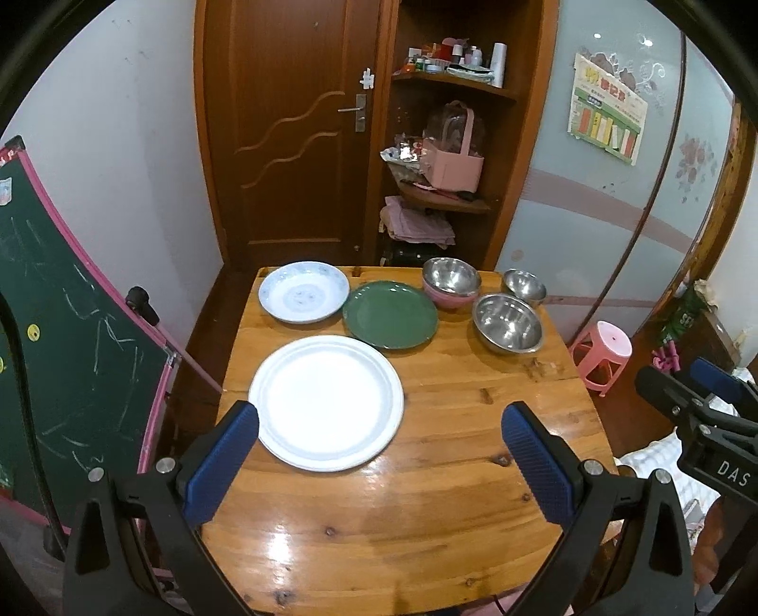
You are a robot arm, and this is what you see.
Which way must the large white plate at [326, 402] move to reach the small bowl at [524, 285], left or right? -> Right.
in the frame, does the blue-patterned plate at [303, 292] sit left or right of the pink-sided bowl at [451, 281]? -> Left.
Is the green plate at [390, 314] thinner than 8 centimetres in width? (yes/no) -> No.
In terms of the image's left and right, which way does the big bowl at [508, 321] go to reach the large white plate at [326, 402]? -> Left.
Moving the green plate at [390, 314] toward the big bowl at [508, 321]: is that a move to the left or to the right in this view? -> Right.
